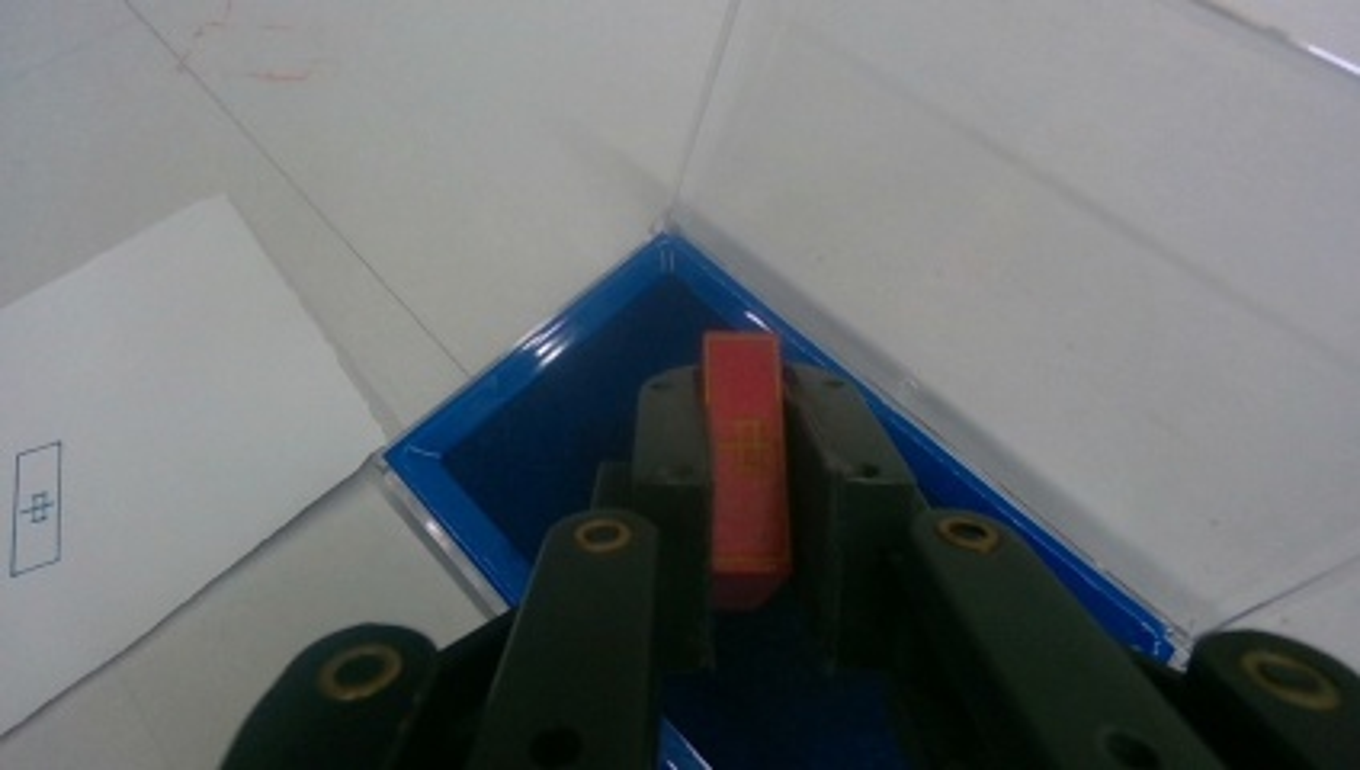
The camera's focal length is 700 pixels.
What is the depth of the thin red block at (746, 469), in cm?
9.9
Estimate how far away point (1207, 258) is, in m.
0.181
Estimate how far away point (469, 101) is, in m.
0.211
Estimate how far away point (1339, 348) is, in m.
0.169
